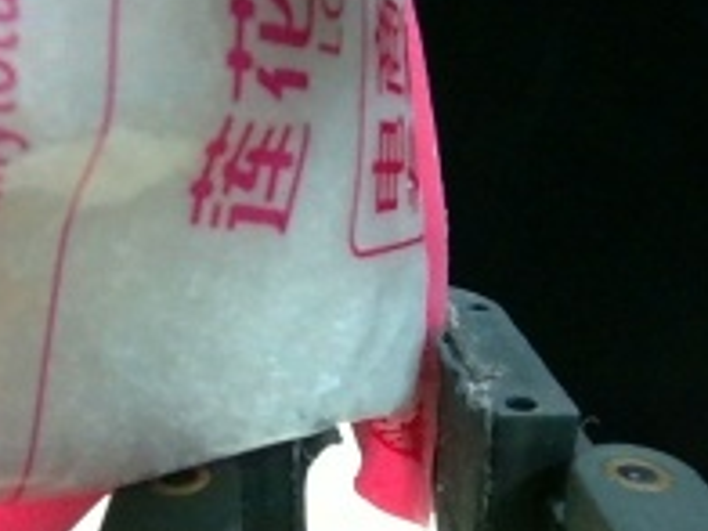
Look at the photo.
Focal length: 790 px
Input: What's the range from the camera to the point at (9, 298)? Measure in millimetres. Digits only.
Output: 59
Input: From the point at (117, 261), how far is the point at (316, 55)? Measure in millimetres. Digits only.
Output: 23
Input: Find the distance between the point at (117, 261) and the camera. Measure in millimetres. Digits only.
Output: 62
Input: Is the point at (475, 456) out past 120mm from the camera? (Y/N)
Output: N.
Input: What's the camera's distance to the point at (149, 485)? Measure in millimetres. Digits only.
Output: 70
